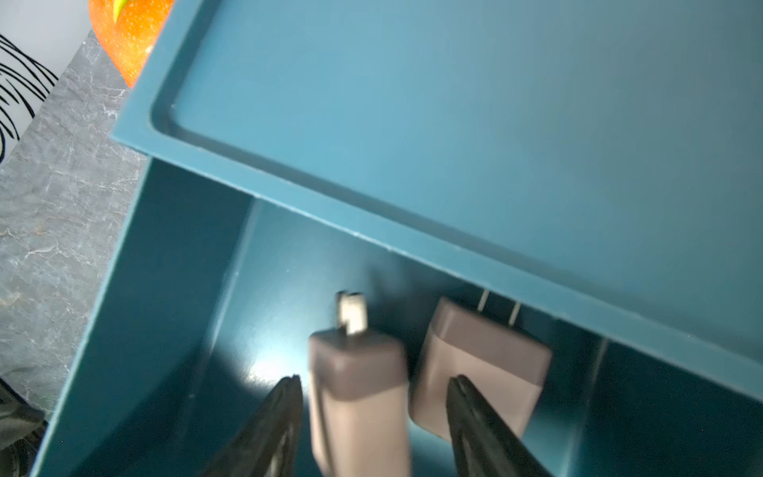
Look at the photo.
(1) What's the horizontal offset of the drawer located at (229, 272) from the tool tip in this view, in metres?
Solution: From here, 0.08 m to the left.
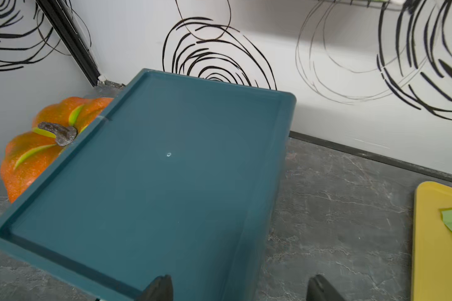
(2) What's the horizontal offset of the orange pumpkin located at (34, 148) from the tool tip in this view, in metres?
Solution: From here, 0.32 m to the left.
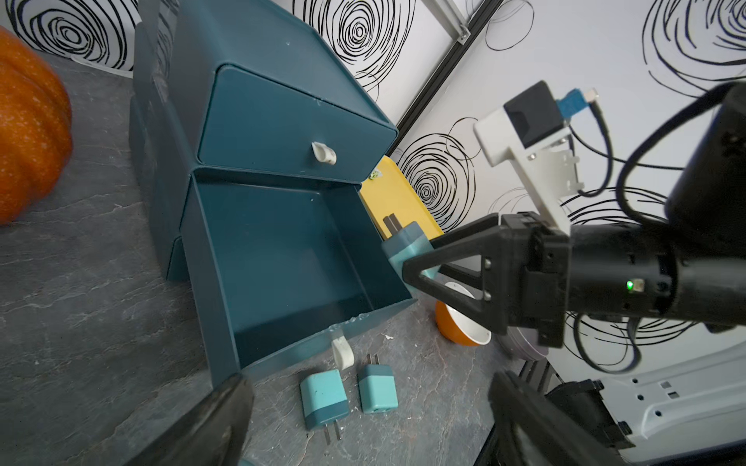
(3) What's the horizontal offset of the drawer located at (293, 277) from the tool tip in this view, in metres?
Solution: From here, 0.08 m to the left.
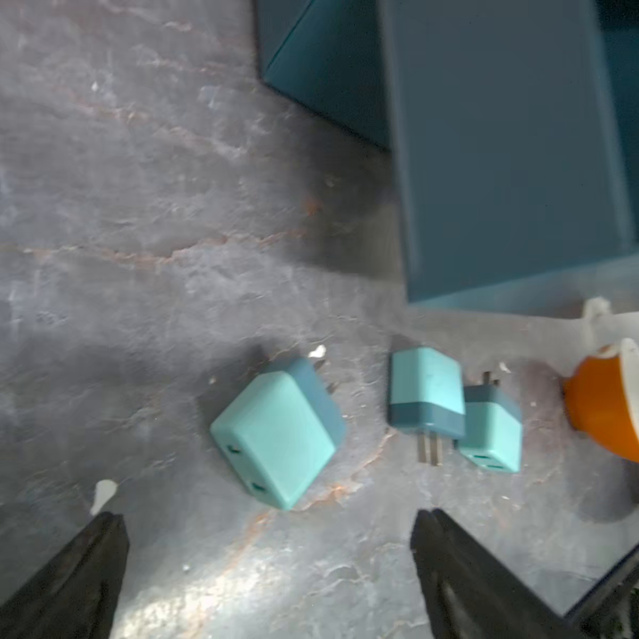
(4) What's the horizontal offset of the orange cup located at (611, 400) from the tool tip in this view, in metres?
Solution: From here, 0.32 m to the right.
